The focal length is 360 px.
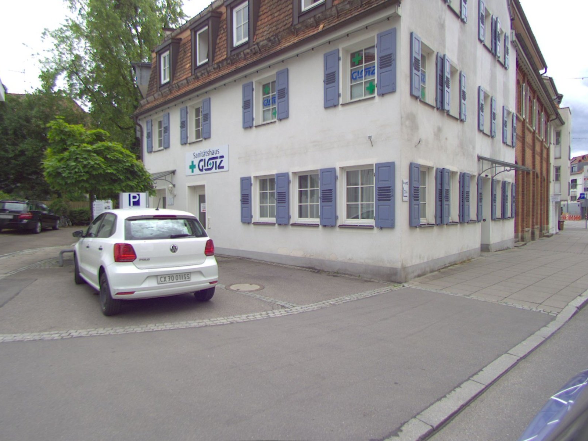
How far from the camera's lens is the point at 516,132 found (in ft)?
48.6

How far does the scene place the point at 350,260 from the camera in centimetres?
853

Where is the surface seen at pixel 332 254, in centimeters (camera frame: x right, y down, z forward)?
(92, 78, 886)

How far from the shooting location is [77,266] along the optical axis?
6640mm

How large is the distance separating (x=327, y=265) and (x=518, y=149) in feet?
36.4

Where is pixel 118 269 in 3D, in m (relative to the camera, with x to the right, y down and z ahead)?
(-2.31, 0.63, 4.67)

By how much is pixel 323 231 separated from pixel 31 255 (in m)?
8.34

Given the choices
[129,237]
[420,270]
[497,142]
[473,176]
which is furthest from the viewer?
[497,142]

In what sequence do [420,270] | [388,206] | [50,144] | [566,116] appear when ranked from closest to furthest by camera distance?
[388,206]
[420,270]
[50,144]
[566,116]

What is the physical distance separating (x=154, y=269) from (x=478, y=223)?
10.1 metres

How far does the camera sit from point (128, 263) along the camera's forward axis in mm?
4748

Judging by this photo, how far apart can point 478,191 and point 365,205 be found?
4811mm

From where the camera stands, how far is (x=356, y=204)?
888 cm

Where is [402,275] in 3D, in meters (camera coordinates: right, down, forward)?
(2.23, 1.10, 7.73)

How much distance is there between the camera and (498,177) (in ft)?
44.3

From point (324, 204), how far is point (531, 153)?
16.1m

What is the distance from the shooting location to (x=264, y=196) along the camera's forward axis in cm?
1102

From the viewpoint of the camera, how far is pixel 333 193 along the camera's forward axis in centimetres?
865

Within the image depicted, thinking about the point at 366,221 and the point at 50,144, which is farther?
the point at 50,144

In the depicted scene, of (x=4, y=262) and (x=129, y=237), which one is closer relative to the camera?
(x=129, y=237)

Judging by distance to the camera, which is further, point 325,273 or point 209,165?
point 209,165

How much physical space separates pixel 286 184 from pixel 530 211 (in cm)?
1684

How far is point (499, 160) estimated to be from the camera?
13214 mm
